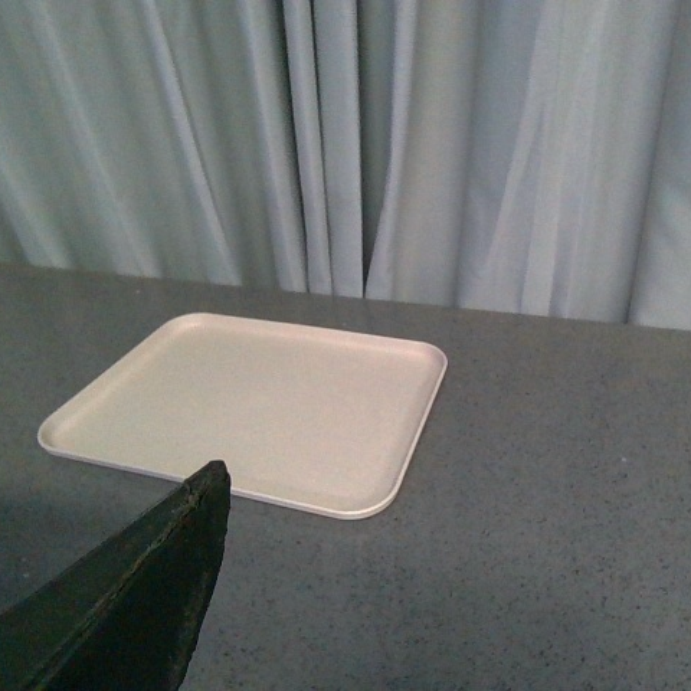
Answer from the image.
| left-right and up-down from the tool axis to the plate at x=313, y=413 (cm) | 10.2 left / 22.3 down |
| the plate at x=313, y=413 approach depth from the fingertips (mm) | 325 |
